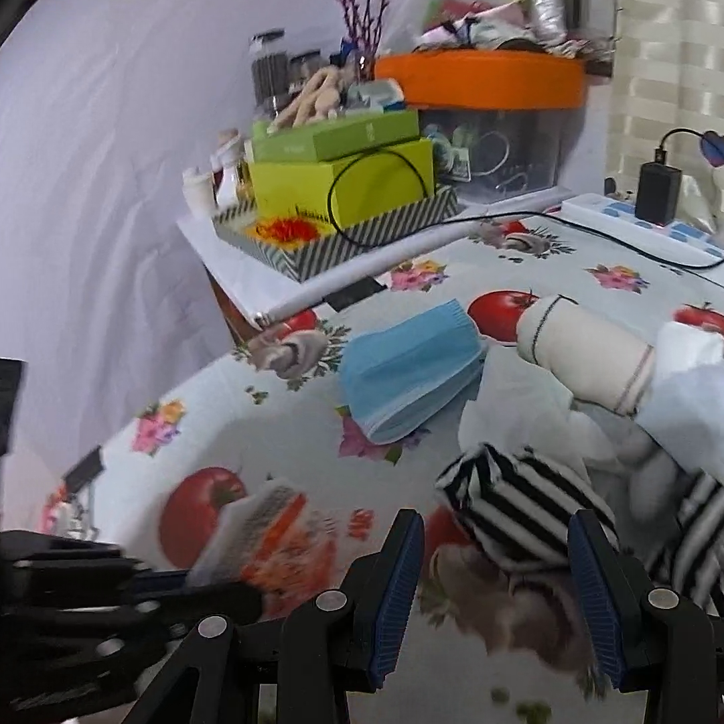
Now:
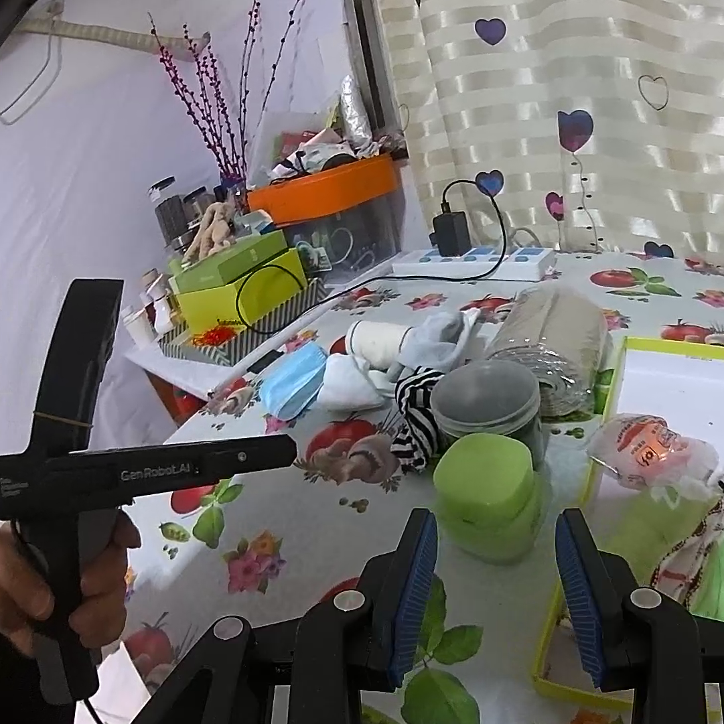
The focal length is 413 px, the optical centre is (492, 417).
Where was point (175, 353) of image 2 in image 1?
[230, 239]
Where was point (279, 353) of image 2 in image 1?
[379, 287]
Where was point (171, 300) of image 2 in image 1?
[242, 168]
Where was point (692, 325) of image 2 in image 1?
out of view
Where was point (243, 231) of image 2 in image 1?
[358, 103]
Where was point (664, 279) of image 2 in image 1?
out of view
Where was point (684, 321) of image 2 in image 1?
out of view
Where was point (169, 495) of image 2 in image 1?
[158, 510]
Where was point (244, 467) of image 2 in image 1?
moved
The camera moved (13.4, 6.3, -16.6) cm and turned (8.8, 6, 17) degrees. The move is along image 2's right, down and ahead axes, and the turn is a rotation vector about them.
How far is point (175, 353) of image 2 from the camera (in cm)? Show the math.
In image 1: (230, 239)
Lens distortion: too large to triangulate
Depth ≈ 60.3 cm
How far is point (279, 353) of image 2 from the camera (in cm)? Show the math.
In image 1: (379, 287)
Lens distortion: too large to triangulate
Depth ≈ 50.4 cm
